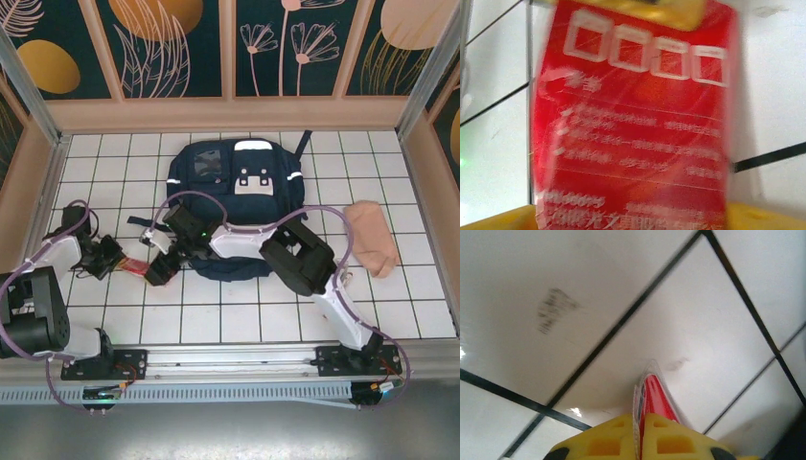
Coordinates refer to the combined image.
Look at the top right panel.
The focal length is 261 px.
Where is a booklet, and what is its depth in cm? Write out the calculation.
Location: (639, 146)
Edge pixels: (531, 138), (724, 140)
Apparent size = √((724 − 531)² + (140 − 138)²) = 193 px
Actual size ≈ 6.7 cm
Distance from the camera = focal length × actual size ÷ apparent size = 261 × 6.7 ÷ 193 = 9.1 cm
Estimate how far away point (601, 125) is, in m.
0.084
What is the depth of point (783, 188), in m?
0.092
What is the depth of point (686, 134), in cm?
9.1
